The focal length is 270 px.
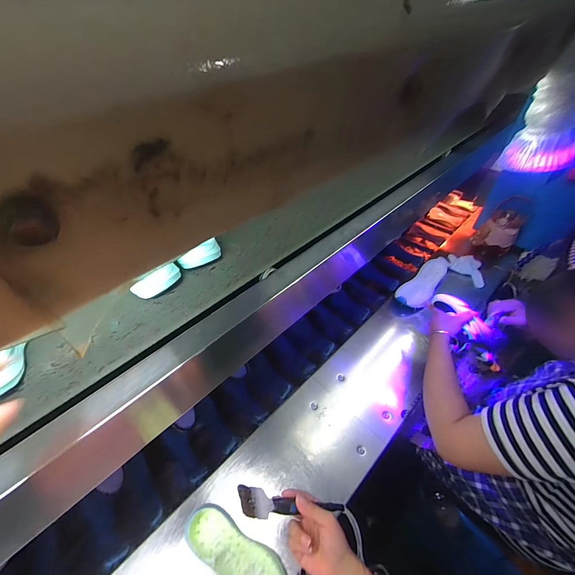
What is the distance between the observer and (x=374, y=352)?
46.22 inches

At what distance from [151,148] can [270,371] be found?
0.766 m

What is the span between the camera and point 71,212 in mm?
80

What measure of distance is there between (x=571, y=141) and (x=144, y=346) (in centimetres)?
68.9

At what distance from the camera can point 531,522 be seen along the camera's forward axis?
502 millimetres

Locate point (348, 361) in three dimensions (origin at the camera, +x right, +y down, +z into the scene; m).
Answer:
(0.179, 0.217, 0.798)

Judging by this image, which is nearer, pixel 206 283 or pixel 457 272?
pixel 206 283

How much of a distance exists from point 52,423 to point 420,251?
1.422 meters

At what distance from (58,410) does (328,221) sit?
482mm

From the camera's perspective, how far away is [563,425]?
360mm

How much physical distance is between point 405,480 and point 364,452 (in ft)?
2.111

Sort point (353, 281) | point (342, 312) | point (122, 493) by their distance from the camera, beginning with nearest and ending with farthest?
point (122, 493), point (342, 312), point (353, 281)

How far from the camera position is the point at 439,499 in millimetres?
918

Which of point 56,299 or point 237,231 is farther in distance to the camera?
point 237,231

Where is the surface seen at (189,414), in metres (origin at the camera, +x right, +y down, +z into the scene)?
(-0.266, 0.345, 0.735)

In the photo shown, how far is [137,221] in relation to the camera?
0.310 ft

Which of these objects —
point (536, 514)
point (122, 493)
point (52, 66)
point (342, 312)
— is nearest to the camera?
point (52, 66)

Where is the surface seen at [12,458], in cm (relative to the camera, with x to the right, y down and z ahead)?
(-26.2, 16.3, 25.8)

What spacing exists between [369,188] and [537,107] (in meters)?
0.285

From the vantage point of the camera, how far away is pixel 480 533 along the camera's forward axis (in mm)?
688

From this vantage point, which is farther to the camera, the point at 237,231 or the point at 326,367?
the point at 326,367

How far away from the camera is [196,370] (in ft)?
2.465

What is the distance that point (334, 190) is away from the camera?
620 millimetres
